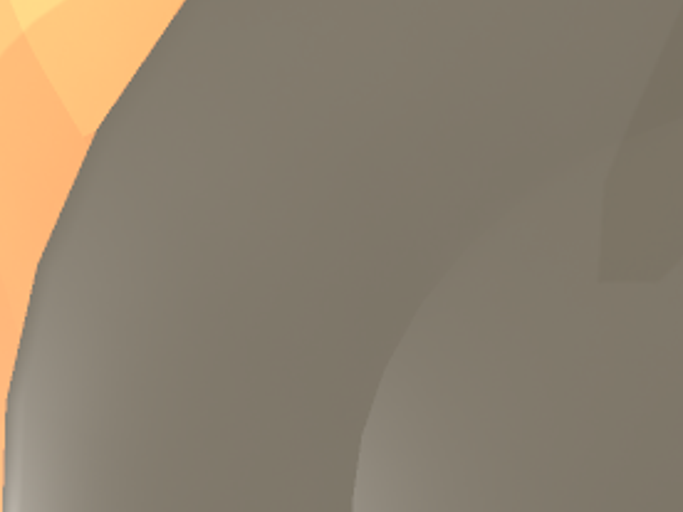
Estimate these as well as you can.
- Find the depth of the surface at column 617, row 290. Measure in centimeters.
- 14.8 centimeters
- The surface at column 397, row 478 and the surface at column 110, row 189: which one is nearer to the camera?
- the surface at column 110, row 189
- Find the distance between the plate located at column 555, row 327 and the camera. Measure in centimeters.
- 15.0 centimeters
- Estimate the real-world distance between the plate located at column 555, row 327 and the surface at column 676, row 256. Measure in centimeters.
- 2.2 centimeters
